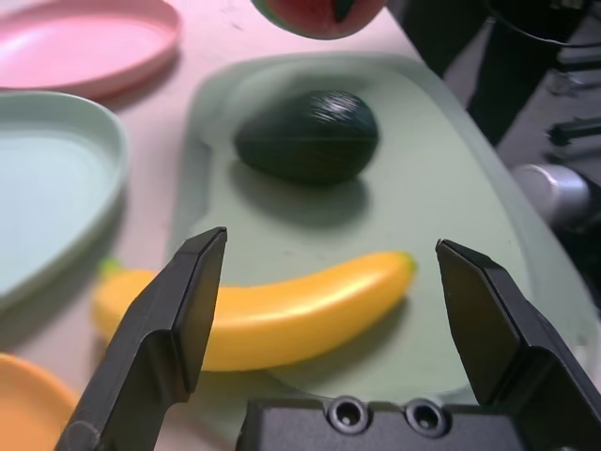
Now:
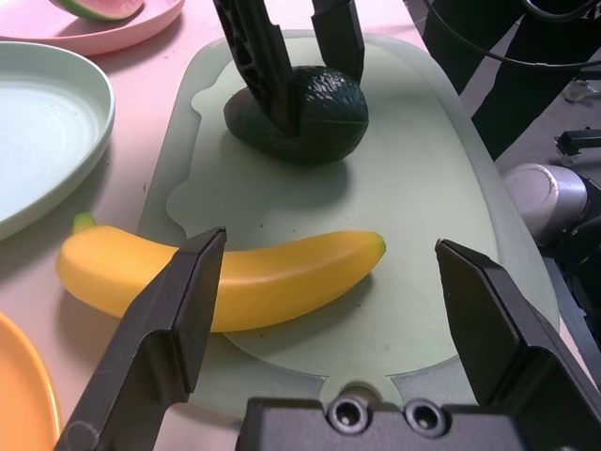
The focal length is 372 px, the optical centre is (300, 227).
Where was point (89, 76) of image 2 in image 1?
[98, 119]
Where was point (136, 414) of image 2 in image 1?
on the gripper
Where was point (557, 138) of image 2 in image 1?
[548, 131]
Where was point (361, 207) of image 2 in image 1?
[382, 225]
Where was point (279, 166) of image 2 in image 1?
[295, 192]
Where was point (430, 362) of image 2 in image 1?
hidden
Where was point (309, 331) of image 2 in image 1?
[350, 358]
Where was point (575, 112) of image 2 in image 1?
[561, 103]
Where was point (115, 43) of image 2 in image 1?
[119, 84]
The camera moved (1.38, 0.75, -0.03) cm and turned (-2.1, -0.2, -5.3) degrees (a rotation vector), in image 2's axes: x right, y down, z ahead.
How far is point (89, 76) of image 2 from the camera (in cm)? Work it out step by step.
Match in image 1: (98, 119)
Lens distortion: small
Without the rotation = (98, 119) rotated by (2.1, 0.2, 5.3) degrees = (109, 86)
Shift in x = 109 − 89 = 20 px
Pixels from centre = 109 − 300 = -191 px
Depth = (focal length × move right − pixels from centre × move ahead) / shift = (372 × 1.38 − (-191) × (-0.03)) / 20 = (513.36 − 5.73) / 20 = 507.63 / 20 = 25.4 cm
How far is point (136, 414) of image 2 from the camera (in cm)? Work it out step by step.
Match in image 1: it moves with the camera, so can't triangulate
Depth ≈ 7.2 cm
